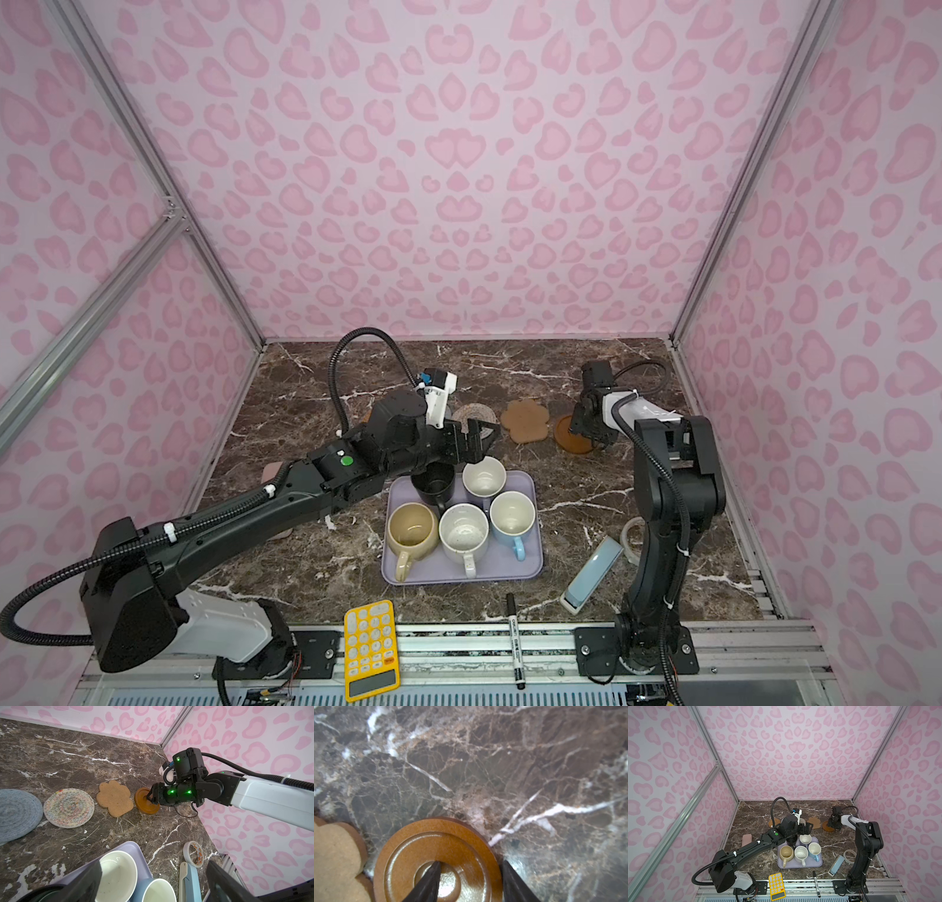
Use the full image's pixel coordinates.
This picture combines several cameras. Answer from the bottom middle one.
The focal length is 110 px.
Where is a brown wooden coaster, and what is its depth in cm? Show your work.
Position in the image: (433, 842)
Edges: (377, 859), (496, 859)
Span in pixels = 496 - 377 = 119 px
Physical span ≈ 9.8 cm
Distance from the camera = focal length * physical span / span in pixels = 110 * 9.8 / 119 = 9.1 cm
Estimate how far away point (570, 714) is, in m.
0.09
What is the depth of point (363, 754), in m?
0.10
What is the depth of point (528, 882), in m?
0.10
